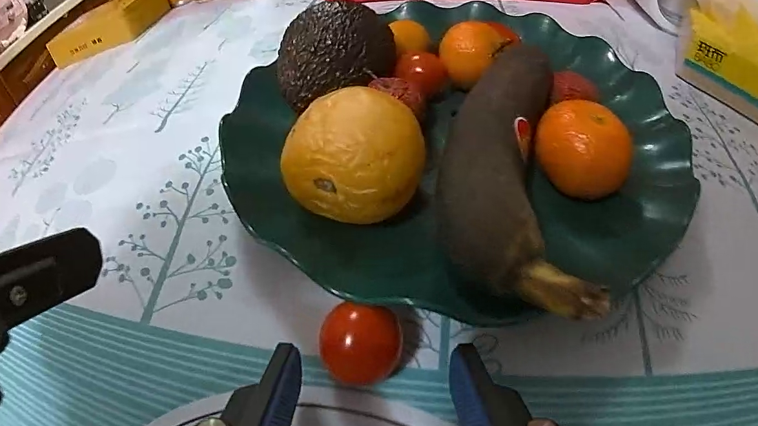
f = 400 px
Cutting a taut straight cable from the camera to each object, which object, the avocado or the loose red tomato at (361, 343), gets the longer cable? The avocado.
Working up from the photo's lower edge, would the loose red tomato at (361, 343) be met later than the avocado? No.
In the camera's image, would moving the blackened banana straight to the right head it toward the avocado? No.
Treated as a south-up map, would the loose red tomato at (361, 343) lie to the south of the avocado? No.
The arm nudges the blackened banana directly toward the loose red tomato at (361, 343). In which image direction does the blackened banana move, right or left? Left.
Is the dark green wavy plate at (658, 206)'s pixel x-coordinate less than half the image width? No.
